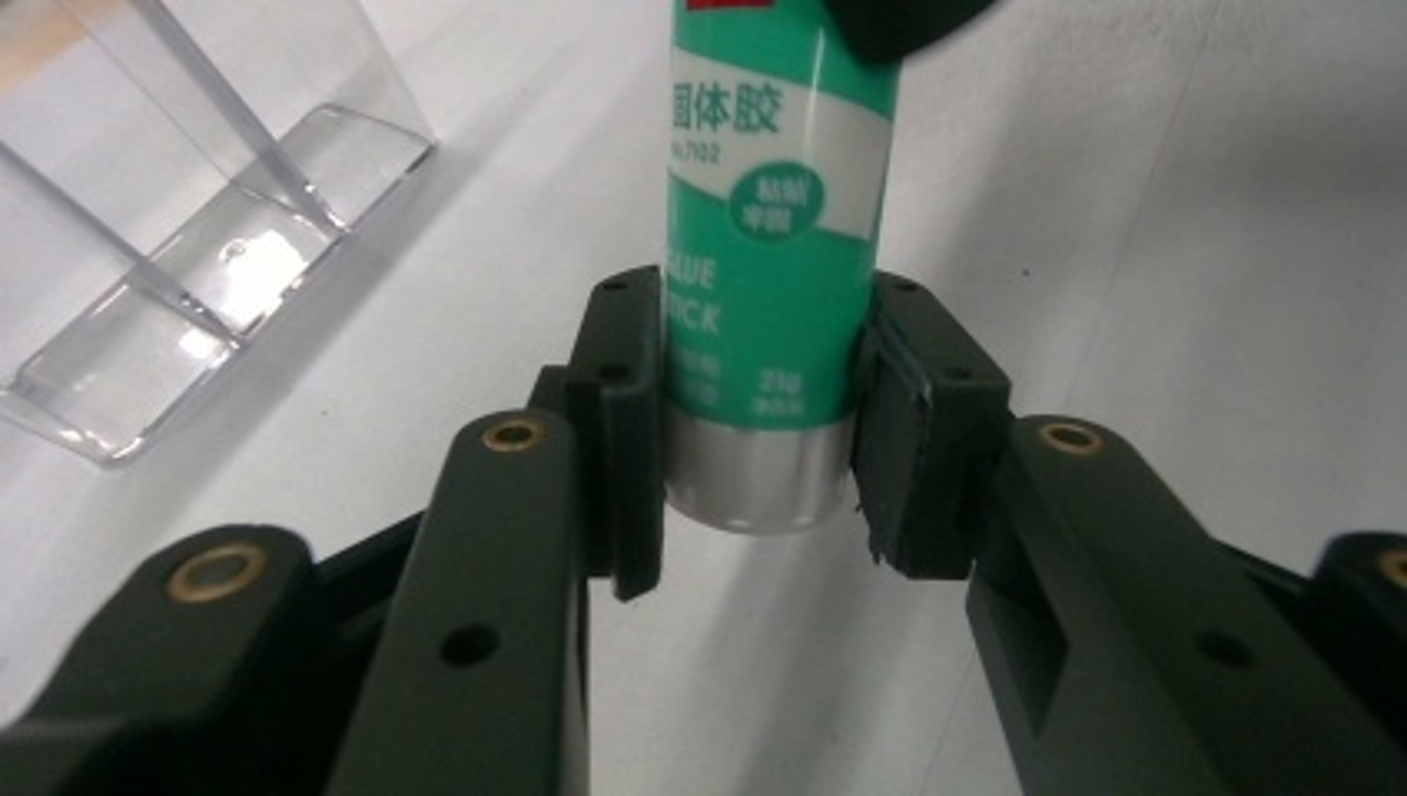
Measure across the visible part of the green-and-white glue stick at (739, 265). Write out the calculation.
Real size ≈ 2.6 cm
Edges: (667, 263), (870, 269)
Size in pixels = sqrt((870 - 667)^2 + (269 - 263)^2) = 203 px
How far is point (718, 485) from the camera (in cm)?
10.0
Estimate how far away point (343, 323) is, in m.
0.190
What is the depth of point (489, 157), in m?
0.214
